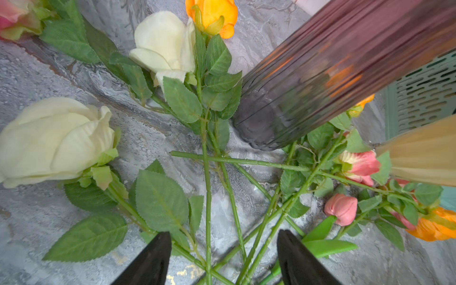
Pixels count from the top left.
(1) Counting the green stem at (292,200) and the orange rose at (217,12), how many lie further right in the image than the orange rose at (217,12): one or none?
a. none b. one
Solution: b
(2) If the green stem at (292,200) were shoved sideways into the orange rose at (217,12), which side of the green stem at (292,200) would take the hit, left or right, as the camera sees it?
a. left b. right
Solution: a
